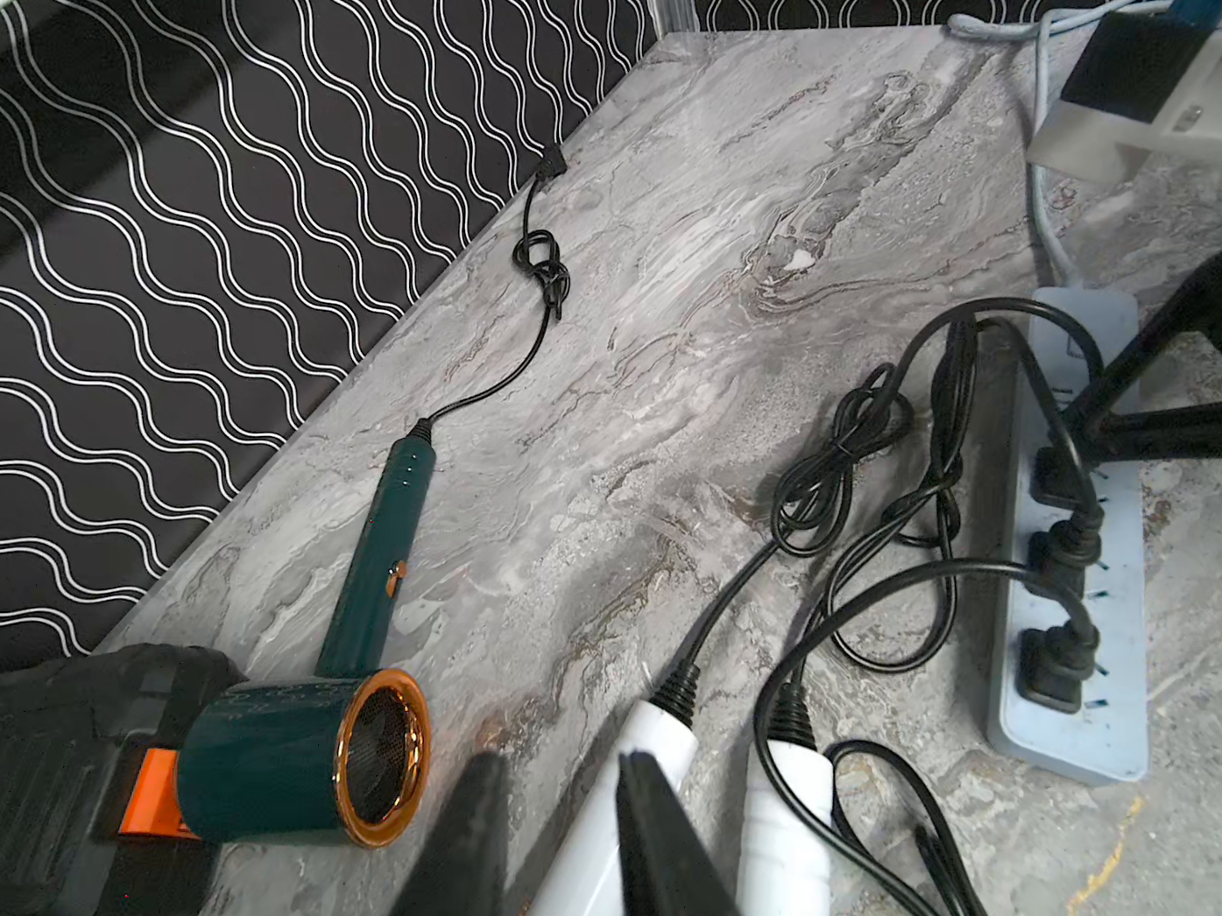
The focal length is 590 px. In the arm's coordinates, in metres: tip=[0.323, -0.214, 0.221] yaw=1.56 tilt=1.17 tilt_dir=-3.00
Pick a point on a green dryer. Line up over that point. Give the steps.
Green dryer: at (282, 767)
Spot straight below the gripper: (732, 888)
Error right in the image ≈ -0.186 m
Error up in the image ≈ 0.042 m
Image right, in the arm's axes = (cos(yaw), sin(yaw)) = (cos(1.56), sin(1.56)) = (0.011, 1.000)
Image up, in the arm's axes = (-sin(yaw), cos(yaw)) = (-1.000, 0.011)
Move = error right × image right + error up × image up = -0.186 × (0.011, 1.000) + 0.042 × (-1.000, 0.011) = (-0.044, -0.186) m
New position = tip + move = (0.323, -0.214) + (-0.044, -0.186) = (0.279, -0.400) m
Distance to move = √((-0.044)² + (-0.186)²) = 0.191 m
Lined up before moving (within 0.02 m)? 0.191 ≥ 0.02, so no
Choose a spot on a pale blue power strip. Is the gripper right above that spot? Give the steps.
Pale blue power strip: at (1091, 732)
Spot straight below the gripper: (732, 888)
Error right in the image ≈ 0.143 m
Error up in the image ≈ 0.040 m
Image right, in the arm's axes = (cos(yaw), sin(yaw)) = (cos(1.56), sin(1.56)) = (0.011, 1.000)
Image up, in the arm's axes = (-sin(yaw), cos(yaw)) = (-1.000, 0.011)
Move = error right × image right + error up × image up = 0.143 × (0.011, 1.000) + 0.040 × (-1.000, 0.011) = (-0.038, 0.143) m
New position = tip + move = (0.323, -0.214) + (-0.038, 0.143) = (0.285, -0.071) m
Distance to move = √((-0.038)² + 0.143²) = 0.148 m
Lined up (within 0.02 m)? 0.148 ≥ 0.02, so no
